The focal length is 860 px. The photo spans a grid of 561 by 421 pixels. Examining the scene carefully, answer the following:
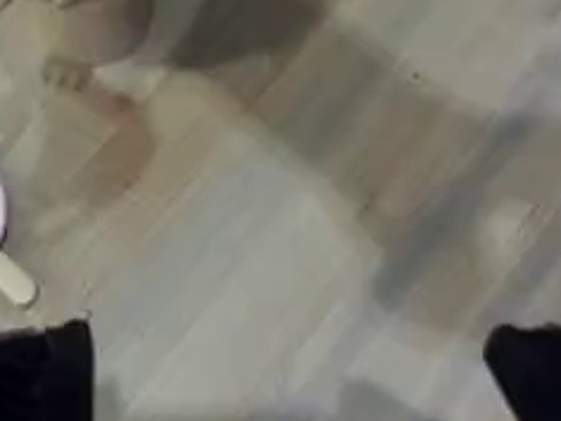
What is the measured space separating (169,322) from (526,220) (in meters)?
0.178

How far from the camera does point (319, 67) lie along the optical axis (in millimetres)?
460

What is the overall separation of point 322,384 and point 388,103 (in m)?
0.146

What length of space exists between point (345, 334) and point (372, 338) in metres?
0.012

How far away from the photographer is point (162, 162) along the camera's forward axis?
430 mm

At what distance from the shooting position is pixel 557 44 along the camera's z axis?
484 mm

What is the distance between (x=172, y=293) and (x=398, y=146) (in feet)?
0.441

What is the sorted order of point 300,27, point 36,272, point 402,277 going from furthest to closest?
point 300,27 > point 402,277 > point 36,272

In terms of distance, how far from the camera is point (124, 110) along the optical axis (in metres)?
0.436

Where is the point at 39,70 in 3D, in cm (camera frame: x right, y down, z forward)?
(-12.3, -7.3, 43.6)

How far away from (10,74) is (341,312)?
0.203 metres

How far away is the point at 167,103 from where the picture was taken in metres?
0.441

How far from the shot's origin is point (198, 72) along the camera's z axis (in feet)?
1.472

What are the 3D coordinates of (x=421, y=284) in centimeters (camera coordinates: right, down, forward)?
(6.5, 3.6, 43.2)

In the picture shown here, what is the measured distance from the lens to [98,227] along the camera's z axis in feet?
1.361

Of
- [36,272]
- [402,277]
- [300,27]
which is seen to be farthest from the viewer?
[300,27]

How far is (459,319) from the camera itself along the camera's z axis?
0.430 meters

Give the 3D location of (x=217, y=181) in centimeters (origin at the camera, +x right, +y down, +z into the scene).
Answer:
(-3.1, -1.4, 43.2)

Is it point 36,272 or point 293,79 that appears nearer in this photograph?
point 36,272

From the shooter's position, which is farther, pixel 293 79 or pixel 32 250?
pixel 293 79

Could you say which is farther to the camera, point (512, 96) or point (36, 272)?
point (512, 96)

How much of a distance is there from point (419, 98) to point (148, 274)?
0.163 m

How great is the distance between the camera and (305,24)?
1.529 feet
